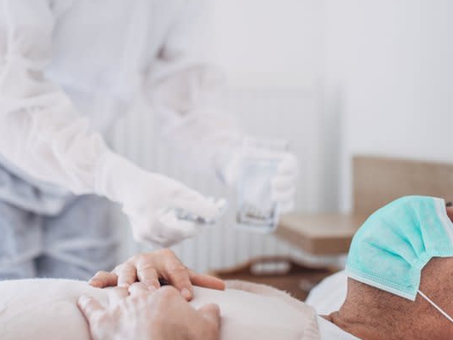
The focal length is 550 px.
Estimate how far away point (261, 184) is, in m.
1.368
